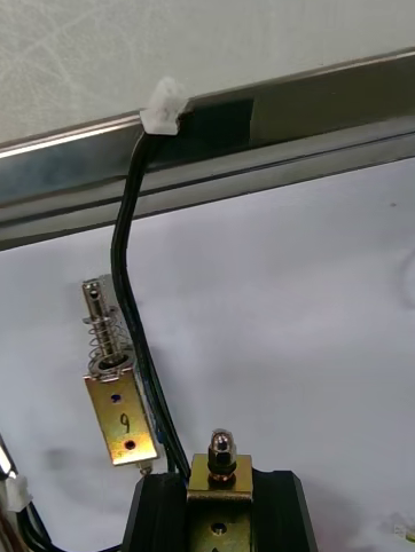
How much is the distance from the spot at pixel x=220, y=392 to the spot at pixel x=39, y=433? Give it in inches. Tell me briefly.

Looks like 2.2 in.

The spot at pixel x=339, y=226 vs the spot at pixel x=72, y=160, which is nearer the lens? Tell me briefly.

The nearer one is the spot at pixel x=72, y=160.

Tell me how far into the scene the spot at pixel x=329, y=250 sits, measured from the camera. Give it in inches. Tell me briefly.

4.9 in.

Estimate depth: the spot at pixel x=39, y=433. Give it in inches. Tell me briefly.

Around 5.5 in.

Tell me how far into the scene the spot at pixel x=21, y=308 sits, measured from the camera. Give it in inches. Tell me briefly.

5.0 in.

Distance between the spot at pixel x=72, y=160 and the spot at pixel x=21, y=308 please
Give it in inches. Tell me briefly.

Estimated: 2.2 in.

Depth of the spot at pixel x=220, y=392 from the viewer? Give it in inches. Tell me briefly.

5.4 in from the camera.

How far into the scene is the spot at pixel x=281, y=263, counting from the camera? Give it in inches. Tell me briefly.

About 4.9 in.

